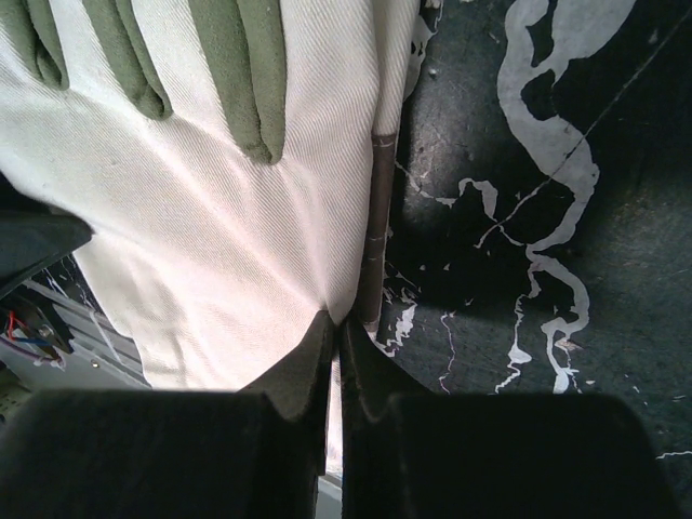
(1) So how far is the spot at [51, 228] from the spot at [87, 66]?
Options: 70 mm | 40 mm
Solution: 70 mm
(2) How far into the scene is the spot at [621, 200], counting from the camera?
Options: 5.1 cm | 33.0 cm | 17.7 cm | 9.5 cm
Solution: 9.5 cm
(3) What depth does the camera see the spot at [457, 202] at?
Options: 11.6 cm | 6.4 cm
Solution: 11.6 cm
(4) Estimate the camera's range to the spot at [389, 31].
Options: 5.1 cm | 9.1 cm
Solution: 9.1 cm
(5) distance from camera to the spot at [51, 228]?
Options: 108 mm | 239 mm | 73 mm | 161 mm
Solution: 161 mm
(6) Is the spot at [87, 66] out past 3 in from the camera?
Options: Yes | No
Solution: Yes
